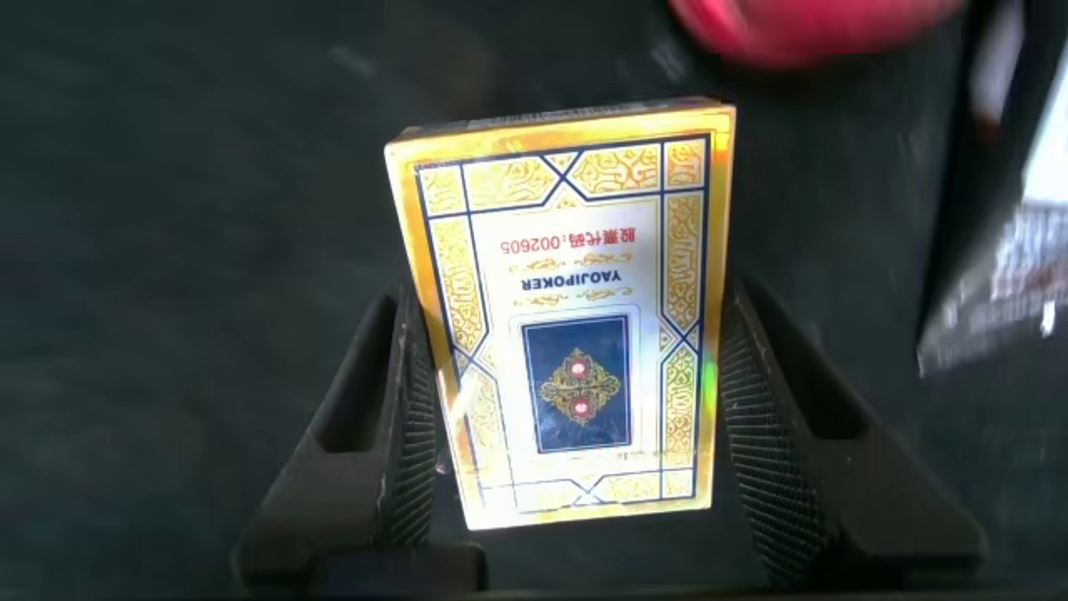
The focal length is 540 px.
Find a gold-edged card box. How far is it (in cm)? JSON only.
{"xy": [561, 206], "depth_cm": 10.1}
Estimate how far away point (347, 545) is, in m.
0.07
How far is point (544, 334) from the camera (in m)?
0.12
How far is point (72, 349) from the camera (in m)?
0.15
